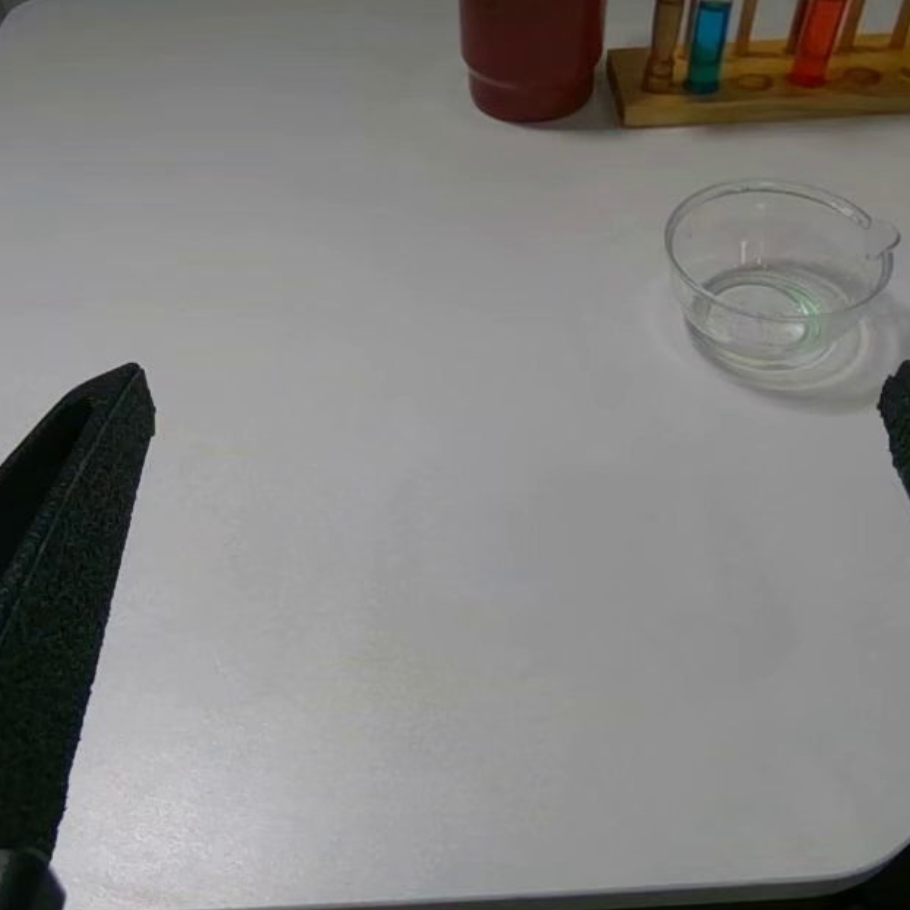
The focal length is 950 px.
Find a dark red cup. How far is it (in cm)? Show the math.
Pixel: (533, 2)
Edge pixels: (461, 8), (604, 17)
Size in the image = √((604 − 461)² + (17 − 8)²) = 143 px
Real size ≈ 7.3 cm
Distance = focal length × real size ÷ size in the image = 950 × 7.3 ÷ 143 = 48.5 cm
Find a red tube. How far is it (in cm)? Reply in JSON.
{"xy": [825, 2], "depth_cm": 47.0}
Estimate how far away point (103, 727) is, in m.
0.298
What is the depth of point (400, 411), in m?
0.381
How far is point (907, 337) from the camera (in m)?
0.391
